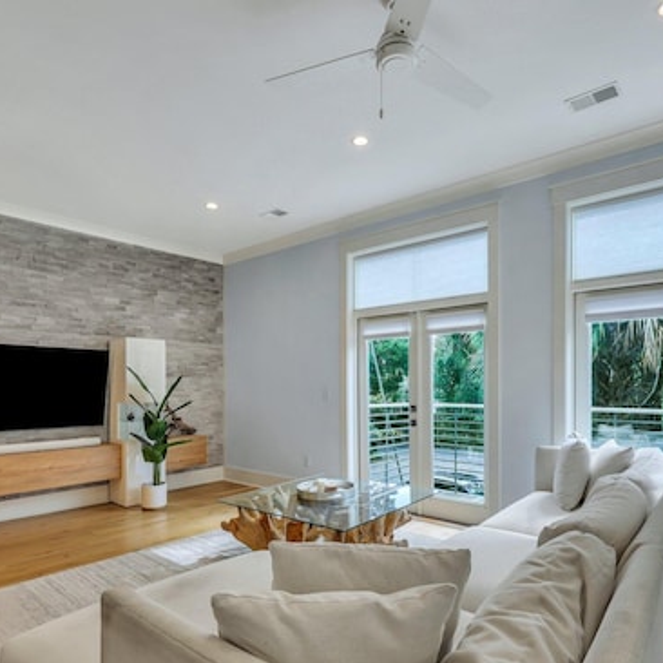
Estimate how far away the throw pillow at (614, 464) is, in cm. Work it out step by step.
Endpoints: (589, 472), (633, 449)
Physical span: about 30.1 cm
Span in pixels = sqrt((633 - 589)^2 + (472 - 449)^2) = 50 px
Focal length: about 480 px
Distance from the camera = focal length * physical span / span in pixels = 480 * 30.1 / 50 = 289.0 cm
